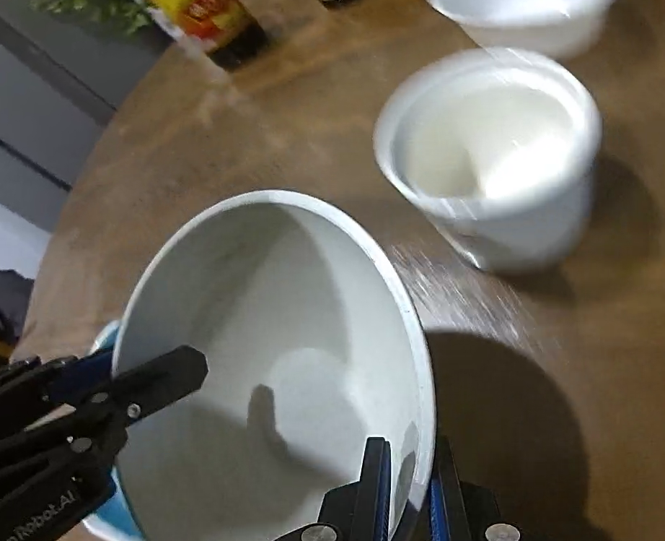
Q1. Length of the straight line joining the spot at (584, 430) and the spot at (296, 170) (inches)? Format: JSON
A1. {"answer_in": 9.0}

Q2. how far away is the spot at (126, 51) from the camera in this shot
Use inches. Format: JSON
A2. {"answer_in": 47.0}

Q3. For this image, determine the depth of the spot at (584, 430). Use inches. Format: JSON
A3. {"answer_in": 5.4}

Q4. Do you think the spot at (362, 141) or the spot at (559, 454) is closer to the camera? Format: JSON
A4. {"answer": "spot at (559, 454)"}

